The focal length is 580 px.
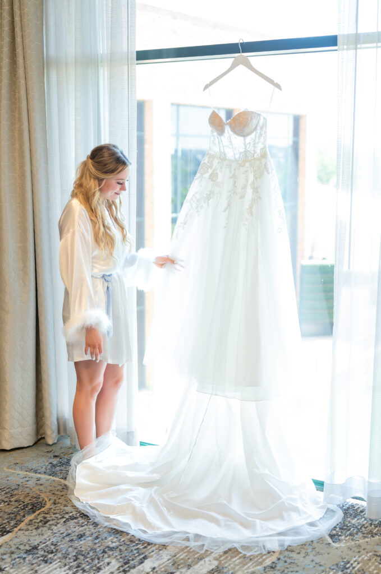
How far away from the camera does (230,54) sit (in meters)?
2.72

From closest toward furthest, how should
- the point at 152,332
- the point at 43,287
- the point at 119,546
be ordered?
the point at 119,546
the point at 152,332
the point at 43,287

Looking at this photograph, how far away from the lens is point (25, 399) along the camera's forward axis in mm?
3131

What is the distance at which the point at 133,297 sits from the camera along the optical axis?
292 centimetres

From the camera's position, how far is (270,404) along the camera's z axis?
7.80 feet

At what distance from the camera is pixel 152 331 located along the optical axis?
2559 millimetres

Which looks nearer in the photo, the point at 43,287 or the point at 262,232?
the point at 262,232

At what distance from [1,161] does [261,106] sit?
1.36 m

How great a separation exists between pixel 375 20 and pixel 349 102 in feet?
1.02

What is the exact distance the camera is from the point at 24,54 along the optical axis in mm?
2943

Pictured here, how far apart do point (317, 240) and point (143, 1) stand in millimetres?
1509

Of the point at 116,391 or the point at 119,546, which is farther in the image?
the point at 116,391

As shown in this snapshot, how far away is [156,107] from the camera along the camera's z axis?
3113mm

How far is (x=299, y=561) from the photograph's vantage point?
6.70 feet

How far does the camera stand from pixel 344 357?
7.87ft

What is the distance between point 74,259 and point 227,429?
956 mm

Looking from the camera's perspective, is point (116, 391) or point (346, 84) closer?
point (346, 84)

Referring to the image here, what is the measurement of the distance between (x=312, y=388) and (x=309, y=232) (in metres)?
0.76

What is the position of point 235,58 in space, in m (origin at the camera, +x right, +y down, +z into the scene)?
(0.18, -0.92, 2.32)

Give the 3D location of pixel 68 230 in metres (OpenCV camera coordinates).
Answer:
(-0.51, -0.24, 2.43)

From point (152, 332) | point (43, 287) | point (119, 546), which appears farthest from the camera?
point (43, 287)

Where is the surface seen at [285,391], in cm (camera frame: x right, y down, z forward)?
(38, 42, 233)

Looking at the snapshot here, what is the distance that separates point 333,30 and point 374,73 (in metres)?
0.42
